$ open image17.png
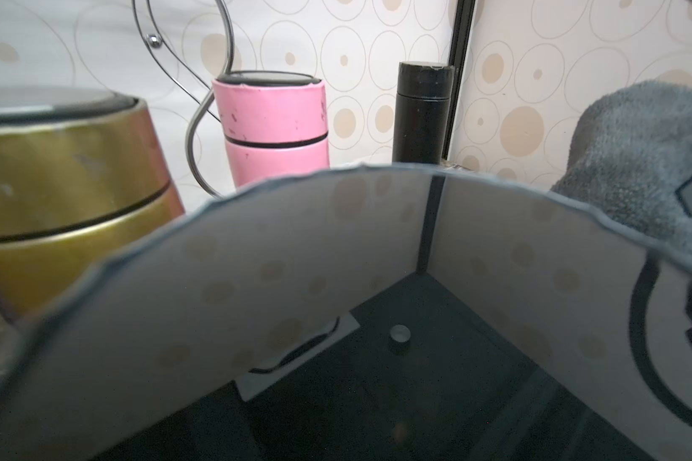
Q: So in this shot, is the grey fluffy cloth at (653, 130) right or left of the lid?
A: Right.
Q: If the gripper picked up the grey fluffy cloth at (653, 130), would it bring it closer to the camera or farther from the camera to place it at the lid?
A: Farther.
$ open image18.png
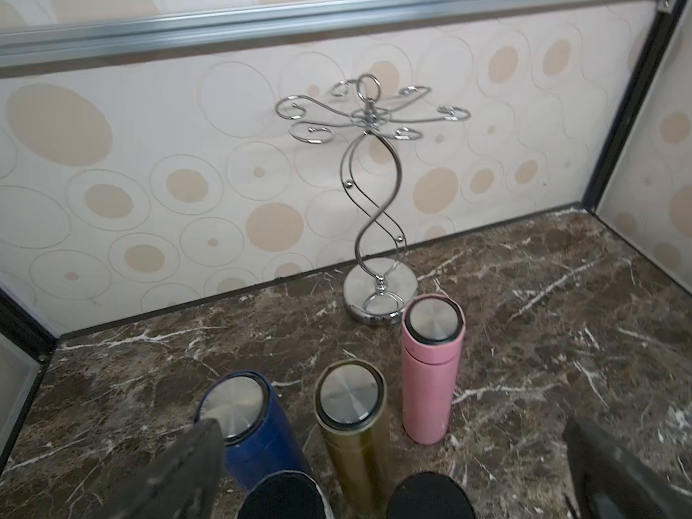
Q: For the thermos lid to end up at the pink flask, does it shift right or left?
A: Right.
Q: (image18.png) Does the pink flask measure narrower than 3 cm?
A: Nope.
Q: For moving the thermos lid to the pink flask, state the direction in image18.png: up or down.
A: Up.
